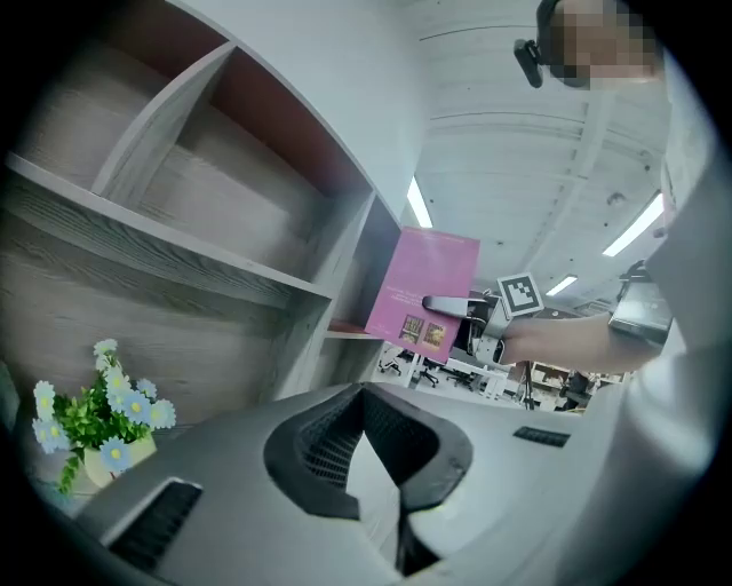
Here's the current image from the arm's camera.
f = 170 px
Using depth, how far is the spot at x=463, y=197 from the book at x=423, y=286? Round it. Reply in plain English.
=> From the spot at x=463, y=197 to the book at x=423, y=286 it is 2.37 m.
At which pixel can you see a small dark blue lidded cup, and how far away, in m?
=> This image doesn't seem to have a small dark blue lidded cup in it.
Estimate the distance between the camera and the spot at x=399, y=173. Round it. Reply in plain English.
=> The distance from the camera to the spot at x=399, y=173 comes out to 0.60 m.
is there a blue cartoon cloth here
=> No.
